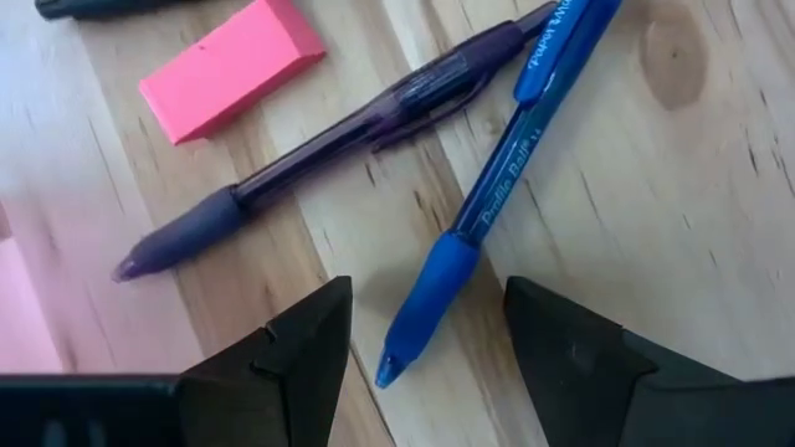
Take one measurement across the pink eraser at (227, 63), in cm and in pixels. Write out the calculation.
Actual size ≈ 2.2 cm
Endpoints: (207, 35), (255, 103)
Apparent size = sqrt((255 - 207)^2 + (103 - 35)^2) = 83 px
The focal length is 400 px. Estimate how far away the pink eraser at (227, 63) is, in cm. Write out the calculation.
Distance from the camera = focal length * actual size / apparent size = 400 * 2.2 / 83 = 10.6 cm
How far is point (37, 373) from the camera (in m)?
0.124
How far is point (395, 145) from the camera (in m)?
0.112
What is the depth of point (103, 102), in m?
0.121
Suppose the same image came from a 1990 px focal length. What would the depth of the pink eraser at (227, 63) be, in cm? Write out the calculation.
Distance from the camera = focal length * actual size / apparent size = 1990 * 2.2 / 83 = 52.7 cm
